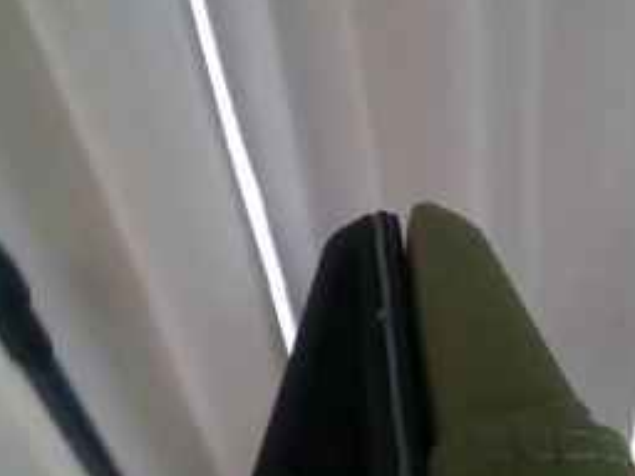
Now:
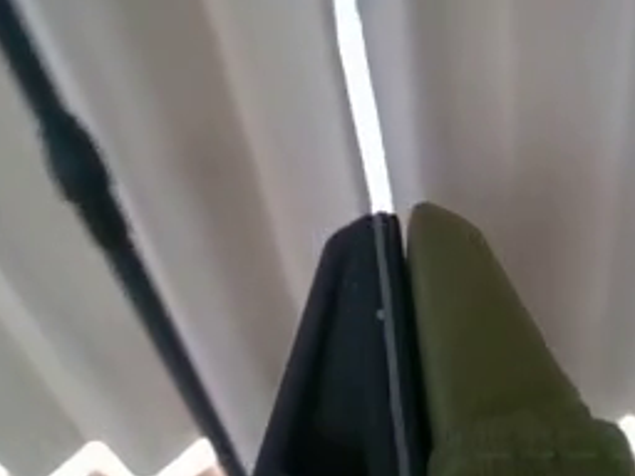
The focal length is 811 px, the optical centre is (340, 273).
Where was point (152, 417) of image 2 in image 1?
out of view
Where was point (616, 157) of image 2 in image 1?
[486, 193]
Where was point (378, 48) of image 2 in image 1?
[257, 125]
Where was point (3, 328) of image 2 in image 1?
out of view
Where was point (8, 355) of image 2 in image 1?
out of view
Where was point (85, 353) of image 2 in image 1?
out of view
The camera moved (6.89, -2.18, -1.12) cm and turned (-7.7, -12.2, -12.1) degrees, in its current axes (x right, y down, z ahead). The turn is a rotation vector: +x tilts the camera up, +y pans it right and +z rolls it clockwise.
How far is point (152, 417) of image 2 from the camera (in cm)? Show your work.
Same point in image 1: out of view, so can't triangulate
Estimated depth ≈ 113.3 cm
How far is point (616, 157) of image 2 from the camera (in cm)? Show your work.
Same point in image 1: (486, 193)
Lens distortion: small
With the camera's turn undone = (486, 193) rotated by (7.7, 12.2, 12.1) degrees = (706, 127)
Parallax in x = 706 − 616 = 90 px
Pixels from centre = 706 − 340 = 366 px
Depth = (focal length × move right − pixels from centre × move ahead) / parallax = (811 × 6.89 − 366 × (-1.12)) / 90 = (5587.79 − (-409.92)) / 90 = 5997.71 / 90 = 66.6 cm
